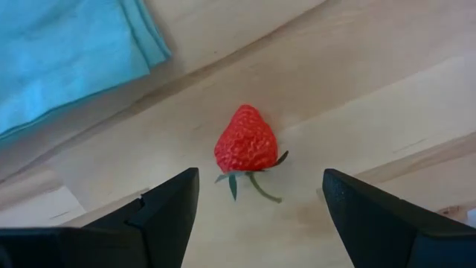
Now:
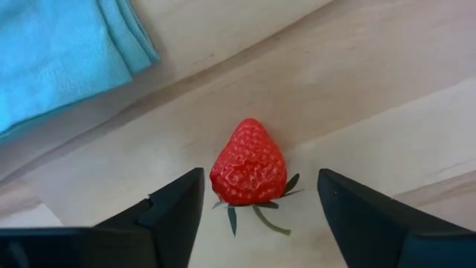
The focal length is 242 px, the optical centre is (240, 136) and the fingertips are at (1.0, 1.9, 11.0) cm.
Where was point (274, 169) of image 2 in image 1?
[267, 142]
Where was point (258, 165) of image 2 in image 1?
[254, 139]
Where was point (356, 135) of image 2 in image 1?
[338, 117]
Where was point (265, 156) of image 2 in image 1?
[259, 132]
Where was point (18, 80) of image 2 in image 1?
[53, 74]
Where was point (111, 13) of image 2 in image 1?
[134, 18]
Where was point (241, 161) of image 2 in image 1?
[240, 136]
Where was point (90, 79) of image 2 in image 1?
[114, 72]
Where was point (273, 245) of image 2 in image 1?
[266, 212]
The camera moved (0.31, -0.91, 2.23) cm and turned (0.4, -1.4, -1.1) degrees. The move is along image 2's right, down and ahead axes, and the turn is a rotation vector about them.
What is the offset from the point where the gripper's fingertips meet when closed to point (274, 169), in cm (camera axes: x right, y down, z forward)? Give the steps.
Match in image 1: (267, 142)
Lens distortion: small
With the camera's turn undone = (267, 142) rotated by (-0.4, 1.4, 1.1) degrees = (273, 144)
Shift in y = 144 - 169 = -25 px
Pixels from centre = 144 - 136 = 8 px
Depth = (focal length * move down - pixels from centre * move ahead) / shift = (242 * (-0.91) - 8 * 2.23) / (-25) = (-220.22 - 17.84) / (-25) = -238.06 / (-25) = 9.5 cm
Right of the camera = (x - centre x) * depth / focal length = (274 - 240) * 9.5 / 242 = 1.3 cm
Down from the camera = (y - centre y) * depth / focal length = (169 - 136) * 9.5 / 242 = 1.3 cm
From the fingertips = (right, down, depth) - fingertips = (1.3, 1.3, 9.5) - (1.0, 1.9, 11.0) = (0.3, -0.6, -1.5) cm
Between the fingers? maybe
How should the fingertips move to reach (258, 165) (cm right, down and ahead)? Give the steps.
Match in image 1: (254, 139)
Lens distortion: small
With the camera's turn undone = (254, 139) rotated by (-0.4, 1.4, 1.1) degrees = (260, 141)
Shift in y = 141 - 165 = -24 px
Pixels from centre = 141 - 136 = 5 px
Depth = (focal length * move down - pixels from centre * move ahead) / shift = (242 * (-0.91) - 5 * 2.23) / (-24) = (-220.22 - 11.15) / (-24) = -231.37 / (-24) = 9.6 cm
Right of the camera = (x - centre x) * depth / focal length = (258 - 240) * 9.6 / 242 = 0.7 cm
Down from the camera = (y - centre y) * depth / focal length = (165 - 136) * 9.6 / 242 = 1.2 cm
From the fingertips = (right, down, depth) - fingertips = (0.7, 1.2, 9.6) - (1.0, 1.9, 11.0) = (-0.3, -0.7, -1.4) cm
Between the fingers? maybe
